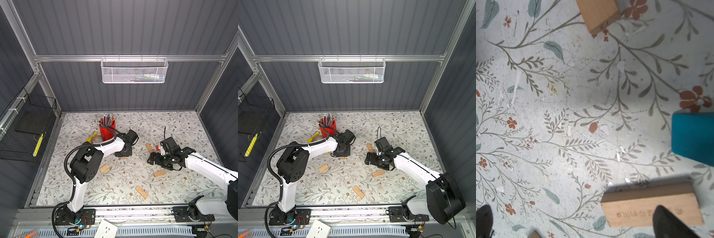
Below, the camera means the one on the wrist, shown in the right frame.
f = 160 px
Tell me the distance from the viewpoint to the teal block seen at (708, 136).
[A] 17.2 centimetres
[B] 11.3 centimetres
[B]

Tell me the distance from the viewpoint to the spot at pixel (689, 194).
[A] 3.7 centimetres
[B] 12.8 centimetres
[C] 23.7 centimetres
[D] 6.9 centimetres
[B]

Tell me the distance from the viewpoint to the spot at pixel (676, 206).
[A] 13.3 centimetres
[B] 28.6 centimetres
[A]

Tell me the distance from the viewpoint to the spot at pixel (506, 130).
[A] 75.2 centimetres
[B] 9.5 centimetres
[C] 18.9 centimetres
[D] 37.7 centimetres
[C]

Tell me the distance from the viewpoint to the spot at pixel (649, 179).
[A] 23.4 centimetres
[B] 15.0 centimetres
[B]

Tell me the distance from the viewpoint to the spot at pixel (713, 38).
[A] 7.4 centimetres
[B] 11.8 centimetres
[B]

